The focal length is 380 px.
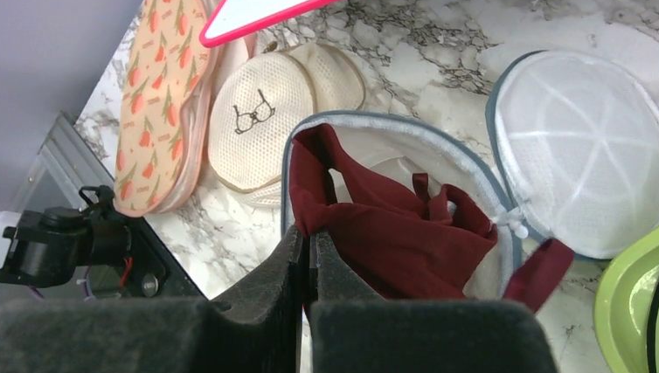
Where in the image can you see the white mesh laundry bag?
(491, 277)

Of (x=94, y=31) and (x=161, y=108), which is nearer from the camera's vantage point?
(x=161, y=108)

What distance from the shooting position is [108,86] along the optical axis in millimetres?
607

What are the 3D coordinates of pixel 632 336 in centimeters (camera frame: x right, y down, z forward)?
(22.8, 11.3, 28.4)

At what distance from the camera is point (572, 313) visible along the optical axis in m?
0.305

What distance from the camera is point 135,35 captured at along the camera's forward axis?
1.810 ft

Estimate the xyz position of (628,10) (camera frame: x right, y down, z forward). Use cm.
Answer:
(24.8, -14.6, 31.3)

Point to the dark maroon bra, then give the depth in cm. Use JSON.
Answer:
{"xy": [390, 227], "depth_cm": 15.3}

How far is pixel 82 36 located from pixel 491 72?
24.30 inches

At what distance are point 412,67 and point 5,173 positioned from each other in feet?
2.328

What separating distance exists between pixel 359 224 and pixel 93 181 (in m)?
0.593

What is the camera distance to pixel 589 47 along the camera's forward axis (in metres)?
0.322

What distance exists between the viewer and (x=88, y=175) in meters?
0.604

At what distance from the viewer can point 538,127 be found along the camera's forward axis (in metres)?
0.289

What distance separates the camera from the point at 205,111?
47.1 cm

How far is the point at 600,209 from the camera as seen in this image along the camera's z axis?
0.918 ft

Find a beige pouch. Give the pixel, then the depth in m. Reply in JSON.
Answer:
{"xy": [267, 118], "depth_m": 0.427}

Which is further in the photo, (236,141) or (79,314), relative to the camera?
(236,141)

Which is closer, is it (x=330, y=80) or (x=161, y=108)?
(x=330, y=80)

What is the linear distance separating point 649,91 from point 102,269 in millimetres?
673
